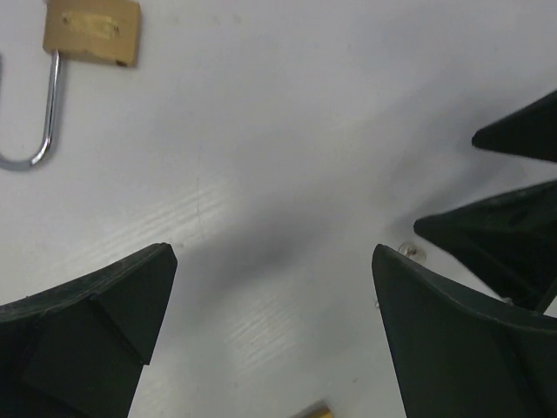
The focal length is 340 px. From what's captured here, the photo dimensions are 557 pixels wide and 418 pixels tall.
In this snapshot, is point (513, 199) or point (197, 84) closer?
point (513, 199)

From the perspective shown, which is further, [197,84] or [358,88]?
[358,88]

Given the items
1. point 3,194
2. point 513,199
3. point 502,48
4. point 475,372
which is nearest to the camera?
point 475,372

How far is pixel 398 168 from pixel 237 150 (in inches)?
5.23

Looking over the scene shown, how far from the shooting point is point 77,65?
9.42 inches

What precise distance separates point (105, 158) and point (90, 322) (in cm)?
18.1

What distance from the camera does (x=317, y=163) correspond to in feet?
0.883

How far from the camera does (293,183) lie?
26.4 cm

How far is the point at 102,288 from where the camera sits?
0.307ft

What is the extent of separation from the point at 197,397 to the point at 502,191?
304mm

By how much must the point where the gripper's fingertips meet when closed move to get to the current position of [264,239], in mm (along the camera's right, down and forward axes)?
(-9, 5, 108)

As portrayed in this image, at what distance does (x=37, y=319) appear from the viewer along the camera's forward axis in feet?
0.229

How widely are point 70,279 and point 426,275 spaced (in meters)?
0.228

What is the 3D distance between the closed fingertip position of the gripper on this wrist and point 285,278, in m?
0.114

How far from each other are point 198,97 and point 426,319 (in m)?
0.223

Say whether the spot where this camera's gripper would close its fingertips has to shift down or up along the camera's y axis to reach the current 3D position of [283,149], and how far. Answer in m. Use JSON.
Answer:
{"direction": "up", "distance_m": 0.065}

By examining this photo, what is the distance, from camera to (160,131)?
24.8 centimetres

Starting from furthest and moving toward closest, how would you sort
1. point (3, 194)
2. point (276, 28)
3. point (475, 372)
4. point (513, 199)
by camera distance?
point (276, 28) → point (3, 194) → point (513, 199) → point (475, 372)

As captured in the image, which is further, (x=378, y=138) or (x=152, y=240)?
(x=378, y=138)

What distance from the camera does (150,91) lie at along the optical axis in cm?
24.8

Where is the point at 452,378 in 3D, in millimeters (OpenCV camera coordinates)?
(40, 39, 80)

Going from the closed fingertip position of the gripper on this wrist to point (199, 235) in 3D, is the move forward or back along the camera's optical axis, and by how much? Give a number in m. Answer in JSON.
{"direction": "forward", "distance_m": 0.099}

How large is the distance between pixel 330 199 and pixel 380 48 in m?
0.138

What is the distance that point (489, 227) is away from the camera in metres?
0.173

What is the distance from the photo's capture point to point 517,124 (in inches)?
8.85

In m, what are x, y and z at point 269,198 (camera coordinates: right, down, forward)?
(-0.010, -0.010, 0.260)

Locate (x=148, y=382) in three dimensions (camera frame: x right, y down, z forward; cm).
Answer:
(-9.3, 11.8, 23.4)
